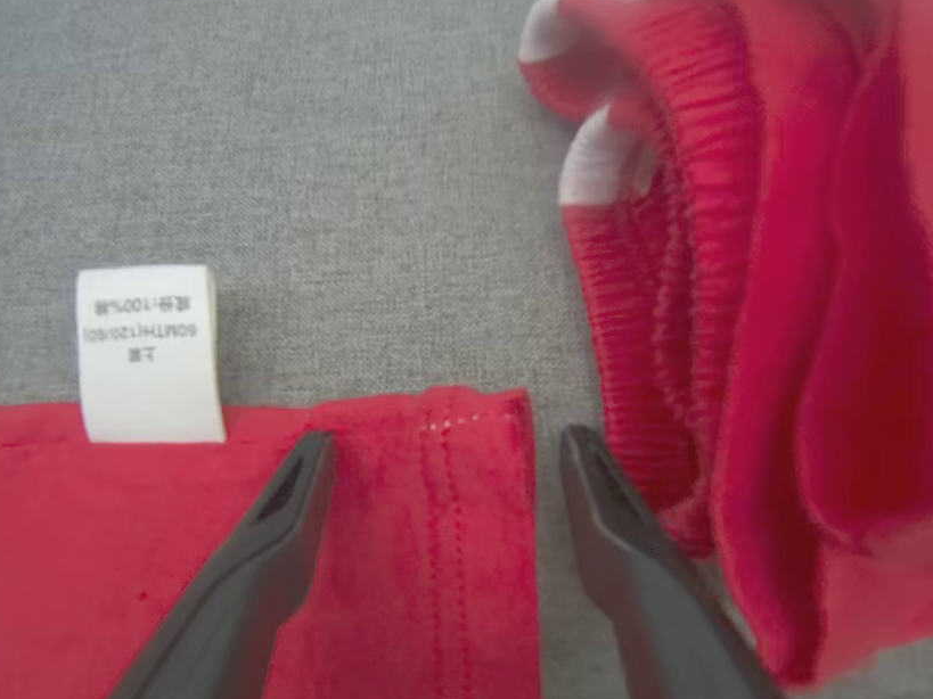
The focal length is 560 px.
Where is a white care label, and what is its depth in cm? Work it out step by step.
Position in the image: (152, 355)
Edges: (142, 265), (154, 442)
Apparent size = sqrt((154 - 142)^2 + (442 - 265)^2) = 177 px
Physical size ≈ 3.7 cm
Distance from the camera = focal length * physical size / apparent size = 560 * 3.7 / 177 = 11.7 cm
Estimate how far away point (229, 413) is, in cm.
12.0
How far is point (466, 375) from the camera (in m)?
0.12
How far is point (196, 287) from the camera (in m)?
0.11
